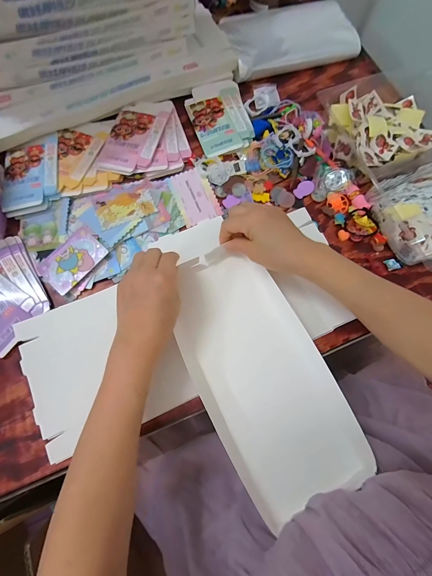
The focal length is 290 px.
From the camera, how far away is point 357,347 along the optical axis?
0.517 m

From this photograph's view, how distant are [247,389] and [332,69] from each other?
1.949ft

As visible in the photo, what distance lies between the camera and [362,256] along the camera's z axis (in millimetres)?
440

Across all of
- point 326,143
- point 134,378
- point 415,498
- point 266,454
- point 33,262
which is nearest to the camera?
point 415,498

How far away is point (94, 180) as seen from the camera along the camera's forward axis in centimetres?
45.1

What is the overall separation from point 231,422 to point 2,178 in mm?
498

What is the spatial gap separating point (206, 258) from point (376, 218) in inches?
10.50

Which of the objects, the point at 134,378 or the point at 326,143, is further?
the point at 326,143

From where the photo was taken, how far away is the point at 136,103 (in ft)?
1.620

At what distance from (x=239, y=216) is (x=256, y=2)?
506 mm

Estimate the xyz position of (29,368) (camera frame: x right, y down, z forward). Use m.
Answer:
(-0.243, 0.105, 0.375)

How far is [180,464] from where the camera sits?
42.2 centimetres

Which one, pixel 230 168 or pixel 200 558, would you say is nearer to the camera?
pixel 200 558

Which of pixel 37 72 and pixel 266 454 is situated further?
pixel 37 72

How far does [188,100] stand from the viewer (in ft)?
1.650

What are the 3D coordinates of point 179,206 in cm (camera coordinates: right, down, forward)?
(-5.7, -12.7, 44.7)

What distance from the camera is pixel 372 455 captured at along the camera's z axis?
1.077 ft

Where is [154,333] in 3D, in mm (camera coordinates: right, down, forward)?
(-67, 50, 317)

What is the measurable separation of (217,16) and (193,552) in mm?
922

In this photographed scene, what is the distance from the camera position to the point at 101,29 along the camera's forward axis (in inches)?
15.80

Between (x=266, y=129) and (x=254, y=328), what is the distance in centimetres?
33.8

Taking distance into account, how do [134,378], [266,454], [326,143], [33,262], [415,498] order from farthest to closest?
[326,143]
[33,262]
[266,454]
[134,378]
[415,498]

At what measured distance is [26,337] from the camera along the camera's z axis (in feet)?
1.255
